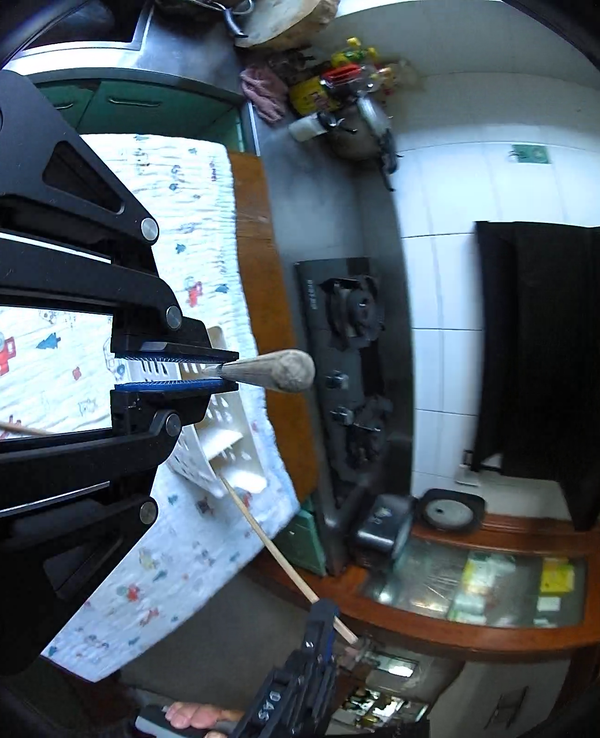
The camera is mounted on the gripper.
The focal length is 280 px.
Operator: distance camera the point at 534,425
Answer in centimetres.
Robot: about 71.1 centimeters
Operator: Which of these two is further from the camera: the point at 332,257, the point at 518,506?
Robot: the point at 518,506
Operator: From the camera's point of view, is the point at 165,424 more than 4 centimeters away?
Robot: yes
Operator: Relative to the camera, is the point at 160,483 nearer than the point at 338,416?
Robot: yes
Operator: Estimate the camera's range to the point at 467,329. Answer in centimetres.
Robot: about 84.9 centimeters
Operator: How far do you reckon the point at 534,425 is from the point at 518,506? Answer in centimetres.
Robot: about 49.7 centimeters
